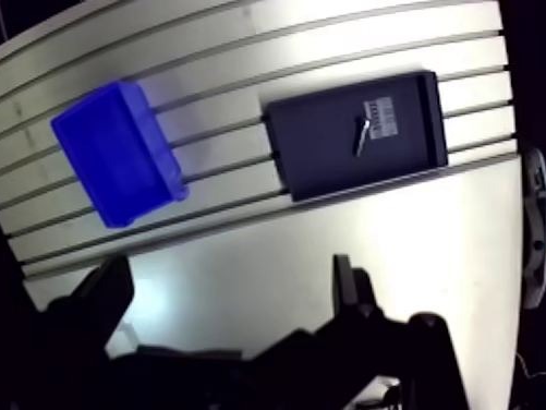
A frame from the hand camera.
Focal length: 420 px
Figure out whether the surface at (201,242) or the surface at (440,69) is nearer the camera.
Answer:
the surface at (440,69)
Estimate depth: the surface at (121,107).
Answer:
0.505 m
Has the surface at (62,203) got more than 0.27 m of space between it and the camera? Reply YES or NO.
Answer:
YES
